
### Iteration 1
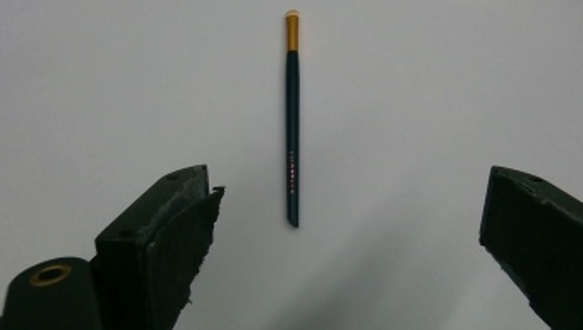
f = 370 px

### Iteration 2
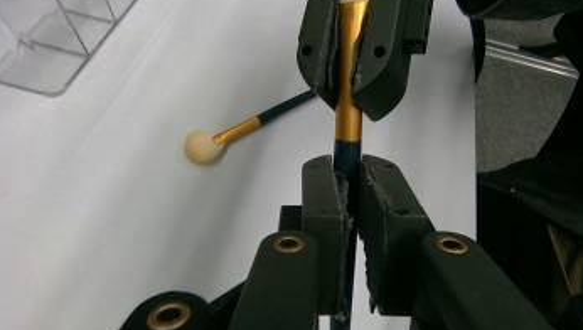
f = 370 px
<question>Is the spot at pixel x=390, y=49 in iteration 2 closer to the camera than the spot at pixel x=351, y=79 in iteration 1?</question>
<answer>yes</answer>
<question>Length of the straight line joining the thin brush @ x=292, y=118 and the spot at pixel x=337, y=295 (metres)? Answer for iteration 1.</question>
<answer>0.091 metres</answer>
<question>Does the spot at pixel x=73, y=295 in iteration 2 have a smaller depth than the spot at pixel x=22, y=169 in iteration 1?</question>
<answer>no</answer>
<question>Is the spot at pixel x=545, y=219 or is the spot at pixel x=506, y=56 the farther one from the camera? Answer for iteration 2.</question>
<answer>the spot at pixel x=506, y=56</answer>
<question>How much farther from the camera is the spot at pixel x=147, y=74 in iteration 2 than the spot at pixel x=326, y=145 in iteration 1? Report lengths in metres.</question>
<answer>0.104 metres</answer>
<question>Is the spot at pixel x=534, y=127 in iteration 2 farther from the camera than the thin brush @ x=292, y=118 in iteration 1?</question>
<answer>yes</answer>
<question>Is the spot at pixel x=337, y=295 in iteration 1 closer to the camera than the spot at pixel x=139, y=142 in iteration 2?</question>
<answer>yes</answer>
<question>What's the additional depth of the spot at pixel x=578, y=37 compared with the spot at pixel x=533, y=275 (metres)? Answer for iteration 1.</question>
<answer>0.163 metres</answer>
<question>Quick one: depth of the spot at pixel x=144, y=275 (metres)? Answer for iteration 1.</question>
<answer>0.067 metres</answer>
